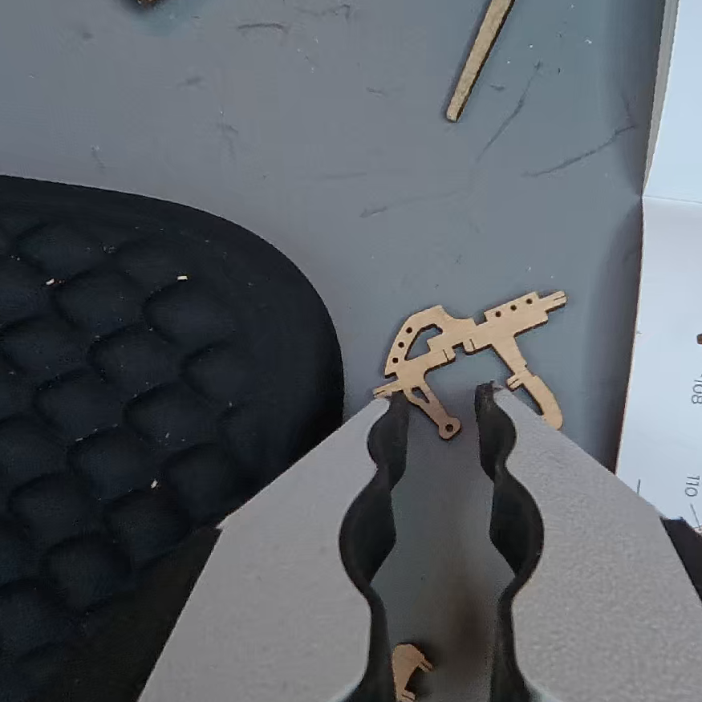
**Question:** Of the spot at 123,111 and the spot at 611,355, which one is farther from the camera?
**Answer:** The spot at 123,111

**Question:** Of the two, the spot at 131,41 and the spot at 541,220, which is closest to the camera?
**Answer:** The spot at 541,220

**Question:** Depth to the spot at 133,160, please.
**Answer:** 18.8 centimeters

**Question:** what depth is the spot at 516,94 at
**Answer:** 17.2 centimeters

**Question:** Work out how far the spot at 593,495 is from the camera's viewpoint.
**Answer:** 9.4 centimeters

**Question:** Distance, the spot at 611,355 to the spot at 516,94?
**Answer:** 7.2 centimeters

